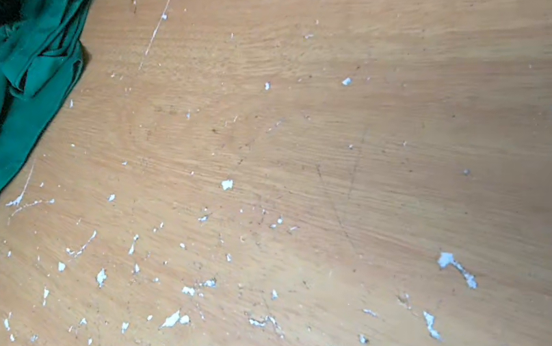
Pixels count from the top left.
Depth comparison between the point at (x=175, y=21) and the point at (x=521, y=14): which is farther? The point at (x=175, y=21).
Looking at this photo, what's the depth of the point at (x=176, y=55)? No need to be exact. ~0.31 metres.
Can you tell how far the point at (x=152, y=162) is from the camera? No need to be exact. ~0.30 metres.
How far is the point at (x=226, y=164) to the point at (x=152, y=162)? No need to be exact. ~0.06 metres.
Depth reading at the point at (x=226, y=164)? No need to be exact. ~0.27 metres.
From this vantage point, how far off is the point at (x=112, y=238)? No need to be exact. ~0.30 metres.
